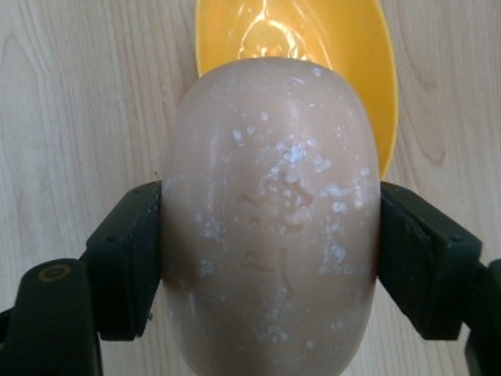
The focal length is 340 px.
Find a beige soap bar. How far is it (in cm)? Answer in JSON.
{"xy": [270, 209], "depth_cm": 7.3}
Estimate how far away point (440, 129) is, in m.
0.189
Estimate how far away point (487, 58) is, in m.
0.190
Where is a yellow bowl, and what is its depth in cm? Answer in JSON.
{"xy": [331, 33], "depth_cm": 16.2}
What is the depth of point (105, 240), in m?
0.066
